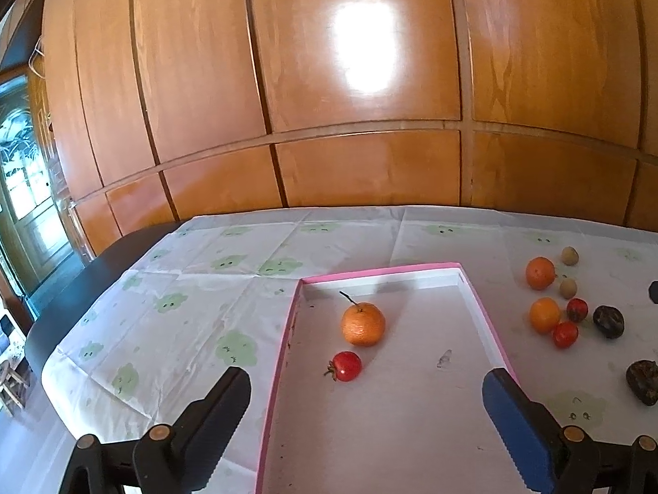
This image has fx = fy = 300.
> How wide is the large orange at [361, 321], so I know how far to open the claw?
0.039 m
> Which is nearer to us in this shot, the large orange at [361, 321] or the pink-rimmed box at [388, 472]?
The pink-rimmed box
> Taking depth into account, what's the distance between the pink-rimmed box at [388, 472] and the small red fruit at [345, 366]?
0.093 m
